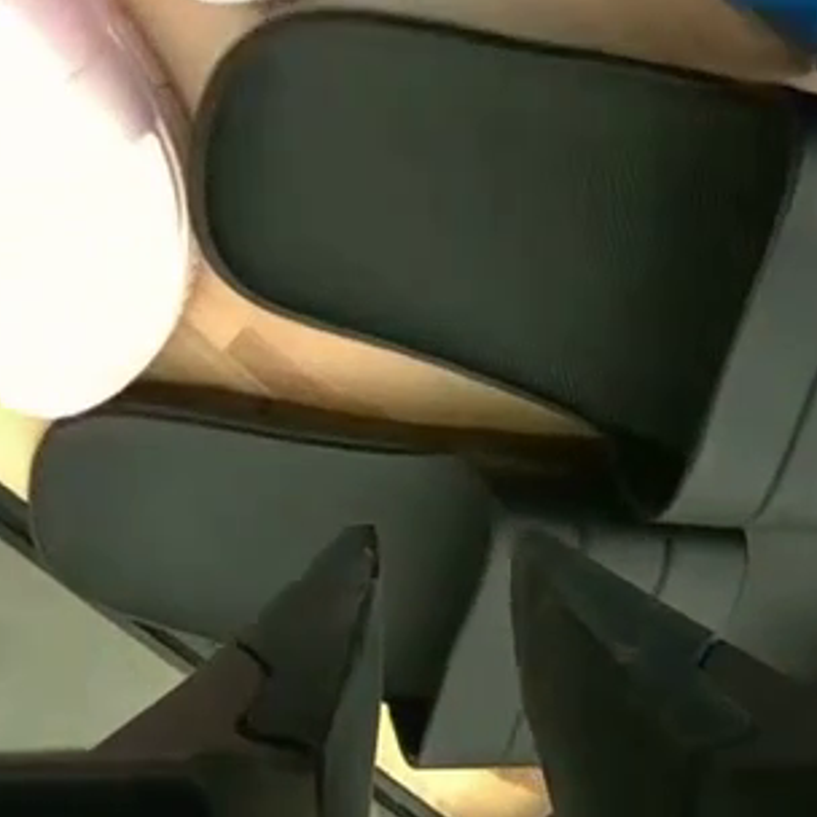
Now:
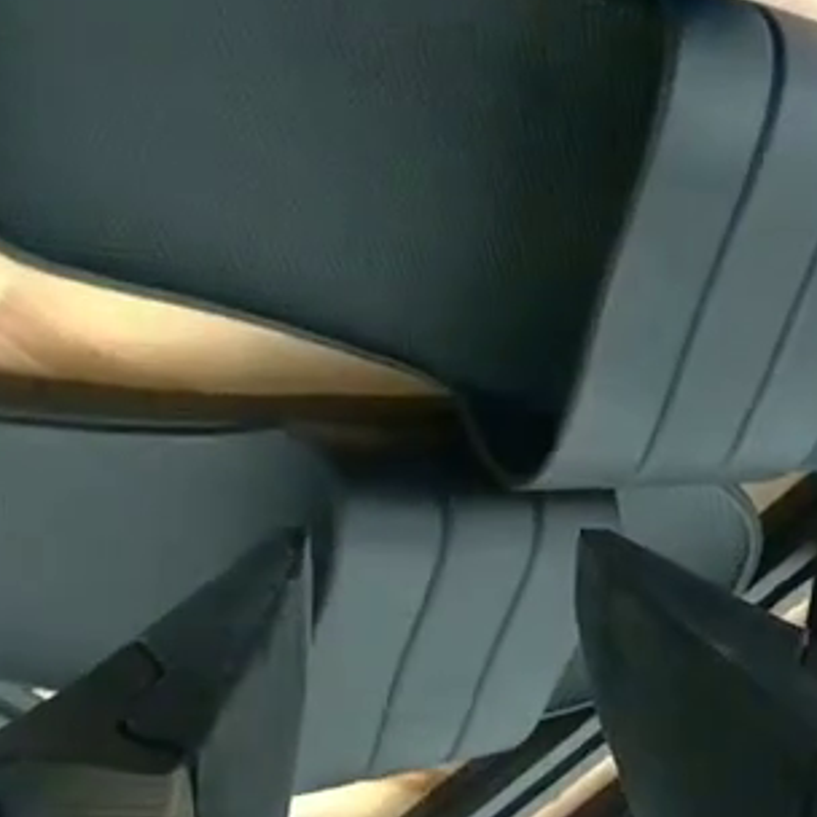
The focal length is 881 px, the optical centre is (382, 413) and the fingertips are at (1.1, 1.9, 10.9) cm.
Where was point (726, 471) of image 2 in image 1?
out of view
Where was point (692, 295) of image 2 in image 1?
[814, 357]
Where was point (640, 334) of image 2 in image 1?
[763, 389]
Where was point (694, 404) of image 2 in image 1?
[815, 456]
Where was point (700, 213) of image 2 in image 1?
out of view
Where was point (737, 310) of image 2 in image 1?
out of view
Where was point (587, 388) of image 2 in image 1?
[710, 433]
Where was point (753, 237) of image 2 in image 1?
out of view
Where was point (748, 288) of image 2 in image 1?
out of view
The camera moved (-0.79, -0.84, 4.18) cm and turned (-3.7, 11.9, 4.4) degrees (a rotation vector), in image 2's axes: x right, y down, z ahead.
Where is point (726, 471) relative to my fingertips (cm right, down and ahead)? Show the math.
Same point in image 1: out of view, so can't triangulate
Depth by eye ≈ 20.8 cm
Right of the camera = (x - centre x) × depth / focal length = (726 - 382) × 20.8 / 881 = 8.1 cm
Down from the camera = (y - centre y) × depth / focal length = (471 - 413) × 20.8 / 881 = 1.4 cm
From the fingertips = (right, down, depth) - fingertips = (8.1, 1.4, 20.8) - (1.1, 1.9, 10.9) = (7.0, -0.5, 9.9) cm
Is that point where the fingertips would close? no
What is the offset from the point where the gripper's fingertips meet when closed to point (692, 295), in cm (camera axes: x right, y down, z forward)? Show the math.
Same point in image 1: (814, 357)
Lens distortion: small
With the camera's turn undone = (814, 357) rotated by (3.7, -11.9, -4.4) degrees = (600, 282)
Parallax in x = 600 - 692 = -92 px
Pixels from centre = 600 - 382 = 218 px
Depth = (focal length × move right - pixels from centre × move ahead) / parallax = (881 × (-0.79) - 218 × 4.18) / (-92) = (-695.99 - 911.24) / (-92) = -1607.23 / (-92) = 17.5 cm
Right of the camera = (x - centre x) × depth / focal length = (692 - 382) × 17.5 / 881 = 6.2 cm
Down from the camera = (y - centre y) × depth / focal length = (295 - 413) × 17.5 / 881 = -2.3 cm
From the fingertips = (right, down, depth) - fingertips = (6.2, -2.3, 17.5) - (1.1, 1.9, 10.9) = (5.1, -4.2, 6.6) cm
Is that point where the fingertips would close? no
